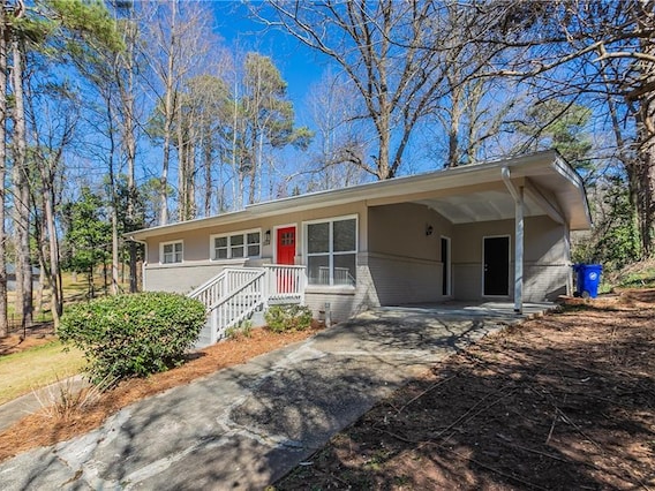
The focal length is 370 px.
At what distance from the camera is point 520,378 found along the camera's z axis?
3.77 meters

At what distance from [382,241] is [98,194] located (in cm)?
1794

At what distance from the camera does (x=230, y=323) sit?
7.33 m

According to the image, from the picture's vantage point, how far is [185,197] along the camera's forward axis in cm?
2120

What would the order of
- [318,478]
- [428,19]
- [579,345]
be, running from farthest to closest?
[428,19]
[579,345]
[318,478]

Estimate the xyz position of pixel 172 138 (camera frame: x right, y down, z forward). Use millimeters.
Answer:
(-8826, -6066, 20929)

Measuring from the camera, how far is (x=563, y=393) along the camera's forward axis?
3338 millimetres

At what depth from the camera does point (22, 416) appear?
175 inches

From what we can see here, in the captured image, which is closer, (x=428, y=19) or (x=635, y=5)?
(x=635, y=5)

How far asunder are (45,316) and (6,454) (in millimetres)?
18306

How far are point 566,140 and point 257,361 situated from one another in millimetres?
19401

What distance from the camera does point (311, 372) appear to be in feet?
15.1

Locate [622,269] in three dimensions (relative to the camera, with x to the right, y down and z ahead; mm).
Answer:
(10737, 863, 13514)

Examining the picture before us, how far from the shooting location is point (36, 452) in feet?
11.2

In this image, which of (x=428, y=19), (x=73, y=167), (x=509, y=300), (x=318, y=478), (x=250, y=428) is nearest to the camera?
(x=318, y=478)

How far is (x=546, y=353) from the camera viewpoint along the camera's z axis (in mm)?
4572

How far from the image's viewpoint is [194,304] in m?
5.61

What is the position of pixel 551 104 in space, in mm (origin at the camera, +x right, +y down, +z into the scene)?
(4778, -3009, 7890)

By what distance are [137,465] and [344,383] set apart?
209 cm

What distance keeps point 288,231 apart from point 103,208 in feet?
48.0

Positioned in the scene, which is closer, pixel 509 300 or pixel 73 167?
pixel 509 300

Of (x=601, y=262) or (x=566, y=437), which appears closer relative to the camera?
(x=566, y=437)

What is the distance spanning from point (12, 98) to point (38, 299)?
1464 centimetres
